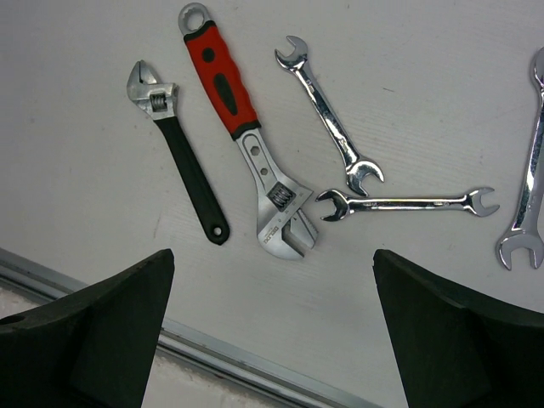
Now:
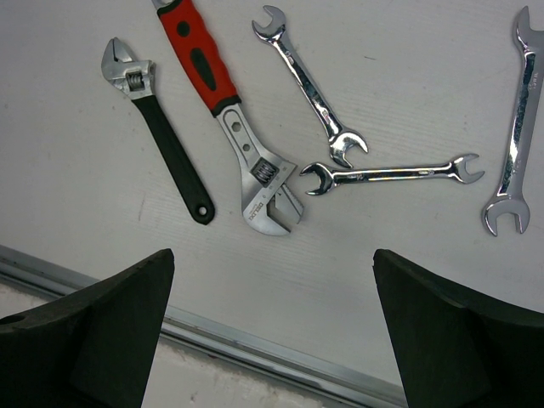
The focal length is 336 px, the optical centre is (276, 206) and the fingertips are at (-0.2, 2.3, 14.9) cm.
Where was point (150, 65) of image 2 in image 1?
[173, 88]
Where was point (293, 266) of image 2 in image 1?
[305, 290]
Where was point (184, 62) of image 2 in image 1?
[207, 86]
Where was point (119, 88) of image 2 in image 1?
[142, 109]
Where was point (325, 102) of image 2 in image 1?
[344, 130]
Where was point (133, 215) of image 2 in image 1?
[149, 232]
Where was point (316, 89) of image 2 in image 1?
[335, 118]
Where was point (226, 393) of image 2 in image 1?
out of view
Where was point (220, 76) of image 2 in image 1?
[242, 101]
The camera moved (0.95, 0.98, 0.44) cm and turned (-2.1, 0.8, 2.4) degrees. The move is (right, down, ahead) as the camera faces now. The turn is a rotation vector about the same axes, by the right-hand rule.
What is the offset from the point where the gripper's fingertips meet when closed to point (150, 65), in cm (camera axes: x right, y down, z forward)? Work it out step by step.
Same point in image 1: (173, 88)
Lens distortion: small
With the camera's turn undone = (173, 88) rotated by (2.1, -0.8, -2.4) degrees = (161, 78)
Disparity in y = 78 − 65 = 13 px
Pixels from centre = 78 − 206 = -128 px
Depth = (focal length × move down − pixels from centre × move ahead) ÷ disparity = (336 × 0.98 − (-128) × 0.44) ÷ 13 = (329.28 − (-56.32)) ÷ 13 = 385.6 ÷ 13 = 29.7 cm
Right of the camera = (x − centre x) × depth ÷ focal length = (150 − 276) × 29.7 ÷ 336 = -11.1 cm
Down from the camera = (y − centre y) × depth ÷ focal length = (65 − 206) × 29.7 ÷ 336 = -12.5 cm
Offset = (right, down, depth) − fingertips = (-11.1, -12.5, 29.7) − (-0.2, 2.3, 14.9) = (-10.9, -14.8, 14.8) cm
If I closed now, would that point be between the fingertips? no
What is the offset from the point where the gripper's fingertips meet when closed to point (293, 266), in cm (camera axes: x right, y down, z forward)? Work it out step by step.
Same point in image 1: (305, 290)
Lens distortion: small
With the camera's turn undone = (305, 290) rotated by (2.1, -0.8, -2.4) degrees = (303, 276)
Disparity in x = 303 − 293 = 10 px
Pixels from centre = 303 − 276 = 27 px
Depth = (focal length × move right − pixels from centre × move ahead) ÷ disparity = (336 × 0.95 − 27 × 0.44) ÷ 10 = (319.2 − 11.88) ÷ 10 = 307.32 ÷ 10 = 30.7 cm
Right of the camera = (x − centre x) × depth ÷ focal length = (293 − 276) × 30.7 ÷ 336 = 1.6 cm
Down from the camera = (y − centre y) × depth ÷ focal length = (266 − 206) × 30.7 ÷ 336 = 5.5 cm
Offset = (right, down, depth) − fingertips = (1.6, 5.5, 30.7) − (-0.2, 2.3, 14.9) = (1.8, 3.2, 15.8) cm
If I closed now, would that point be between the fingertips? no
